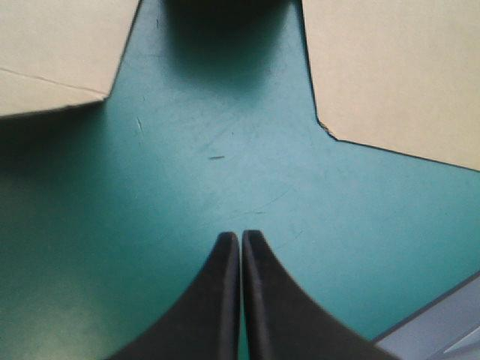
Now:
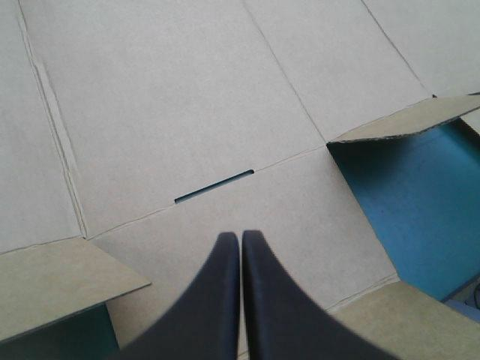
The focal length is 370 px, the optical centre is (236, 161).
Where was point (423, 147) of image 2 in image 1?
out of view
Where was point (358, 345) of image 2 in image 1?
on the gripper
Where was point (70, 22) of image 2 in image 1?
out of view
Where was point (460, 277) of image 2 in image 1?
out of view
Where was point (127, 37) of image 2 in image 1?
out of view
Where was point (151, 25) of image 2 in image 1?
out of view
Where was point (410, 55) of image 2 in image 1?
out of view
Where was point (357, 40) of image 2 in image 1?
out of view
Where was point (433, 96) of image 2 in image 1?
out of view
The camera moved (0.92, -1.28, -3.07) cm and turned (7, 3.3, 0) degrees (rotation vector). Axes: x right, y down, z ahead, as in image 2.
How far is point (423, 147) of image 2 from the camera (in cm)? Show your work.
Match in image 1: out of view, so can't triangulate
Depth ~ 28.8 cm
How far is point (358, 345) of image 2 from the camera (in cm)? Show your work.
Match in image 1: it moves with the camera, so can't triangulate
Depth ~ 6.0 cm
